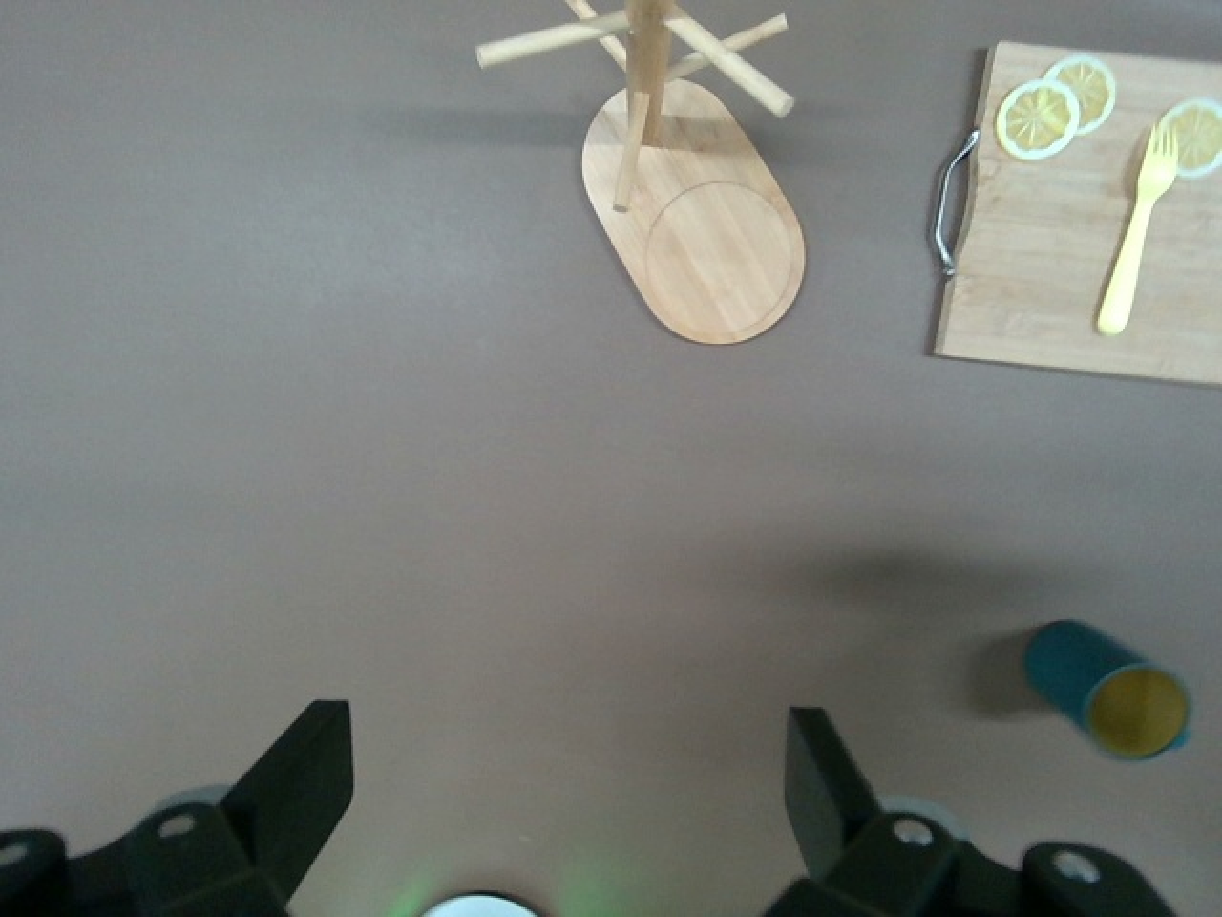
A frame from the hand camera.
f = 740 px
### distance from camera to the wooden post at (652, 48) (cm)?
38.7 centimetres

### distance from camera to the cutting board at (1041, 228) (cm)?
58.3 centimetres

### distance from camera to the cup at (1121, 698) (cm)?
61.6 centimetres

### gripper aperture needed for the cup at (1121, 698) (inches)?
2.9 inches

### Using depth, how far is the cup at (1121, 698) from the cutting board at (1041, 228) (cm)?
39.5 centimetres

